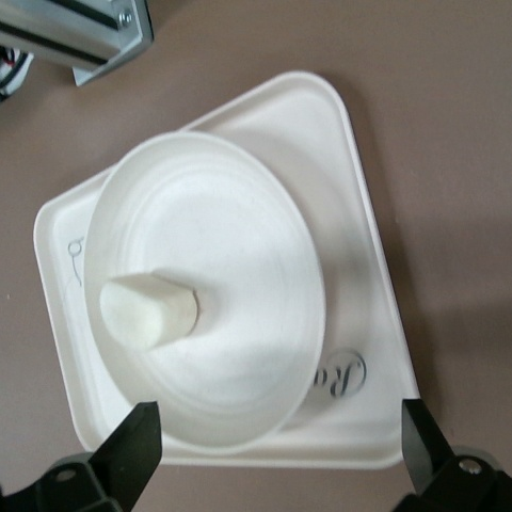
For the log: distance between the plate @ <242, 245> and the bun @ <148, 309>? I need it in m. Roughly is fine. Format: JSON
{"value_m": 0.07}

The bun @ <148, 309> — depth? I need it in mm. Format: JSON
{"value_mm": 257}

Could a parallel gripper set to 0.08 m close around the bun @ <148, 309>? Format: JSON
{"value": true}

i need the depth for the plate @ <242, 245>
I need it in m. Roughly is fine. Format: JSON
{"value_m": 0.26}

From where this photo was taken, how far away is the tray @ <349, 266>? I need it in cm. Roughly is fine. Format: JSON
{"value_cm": 23}

